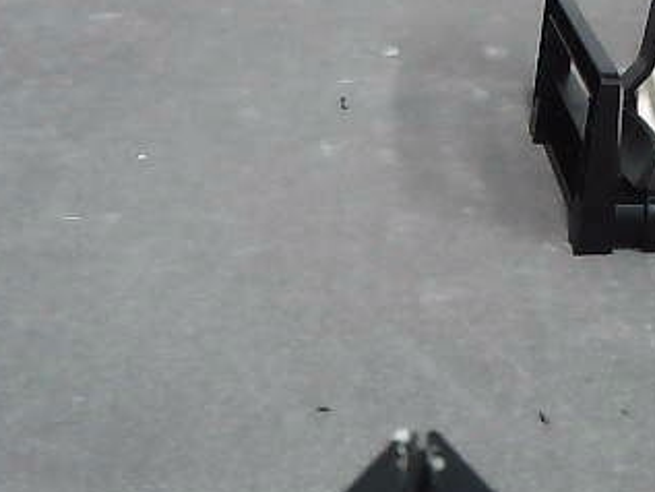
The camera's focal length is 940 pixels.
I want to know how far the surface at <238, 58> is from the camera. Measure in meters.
0.589 m
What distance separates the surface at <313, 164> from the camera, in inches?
18.6 in
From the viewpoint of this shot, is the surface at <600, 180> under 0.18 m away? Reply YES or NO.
NO
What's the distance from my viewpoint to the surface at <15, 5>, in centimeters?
67.0 cm
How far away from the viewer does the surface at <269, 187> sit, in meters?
0.453 m
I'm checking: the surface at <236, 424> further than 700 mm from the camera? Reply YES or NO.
NO
